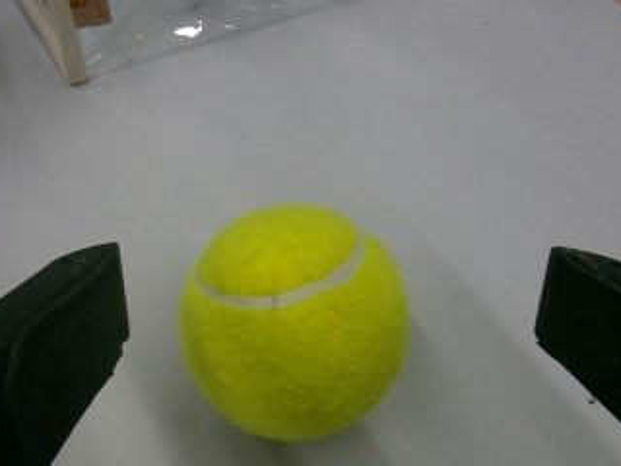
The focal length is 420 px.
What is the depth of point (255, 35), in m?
0.25
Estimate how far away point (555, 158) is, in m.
0.22
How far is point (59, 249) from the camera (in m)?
0.17
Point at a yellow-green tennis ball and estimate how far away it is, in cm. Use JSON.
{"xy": [295, 309], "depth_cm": 9.5}
